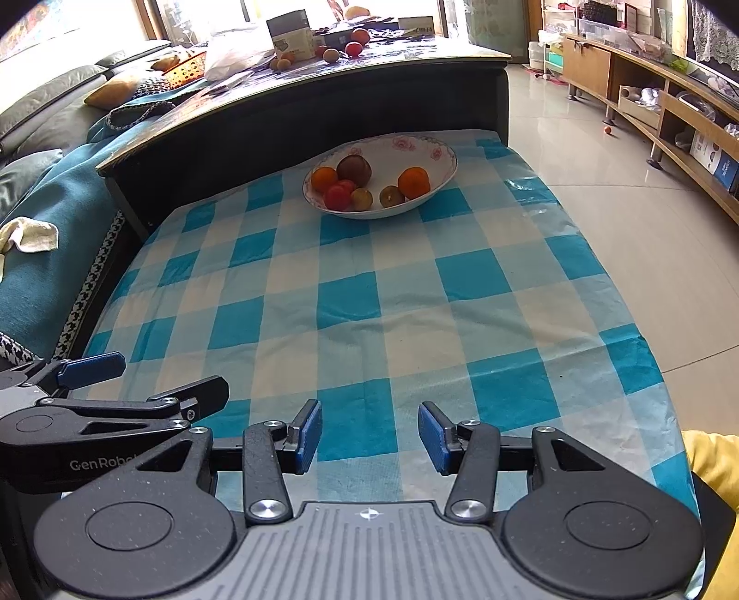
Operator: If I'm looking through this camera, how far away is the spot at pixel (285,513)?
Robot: 2.2 inches
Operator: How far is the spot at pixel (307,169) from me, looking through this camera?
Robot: 17.3 inches
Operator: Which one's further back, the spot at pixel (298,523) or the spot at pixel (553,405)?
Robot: the spot at pixel (553,405)
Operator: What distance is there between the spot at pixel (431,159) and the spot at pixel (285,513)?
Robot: 16.4 inches
